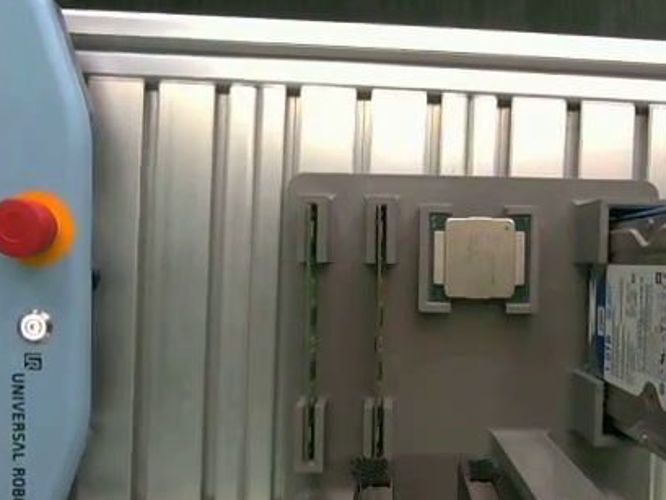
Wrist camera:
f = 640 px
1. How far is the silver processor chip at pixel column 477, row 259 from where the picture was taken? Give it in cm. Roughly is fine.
34
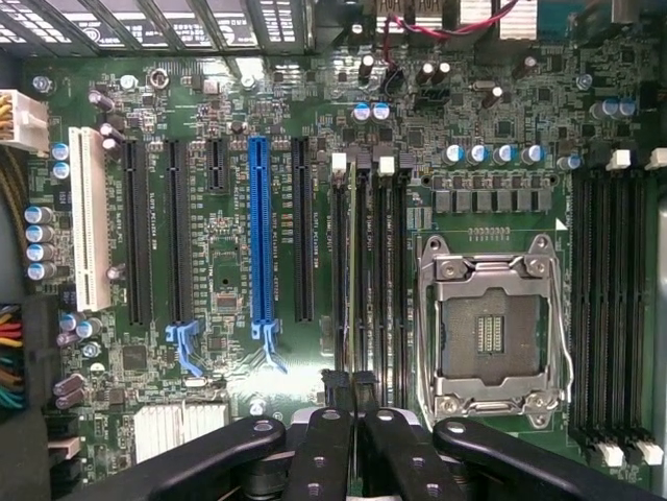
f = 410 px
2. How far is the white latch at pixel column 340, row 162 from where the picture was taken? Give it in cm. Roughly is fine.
19
